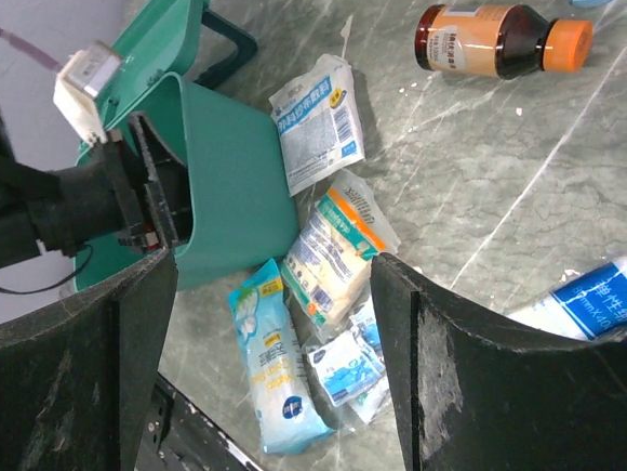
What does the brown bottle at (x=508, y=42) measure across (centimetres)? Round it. 4 centimetres
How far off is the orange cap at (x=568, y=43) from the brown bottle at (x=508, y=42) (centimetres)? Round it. 3 centimetres
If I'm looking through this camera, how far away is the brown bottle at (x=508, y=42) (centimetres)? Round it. 25 centimetres
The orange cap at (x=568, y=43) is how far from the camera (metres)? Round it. 0.24 metres
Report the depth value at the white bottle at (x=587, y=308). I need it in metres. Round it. 0.22 metres
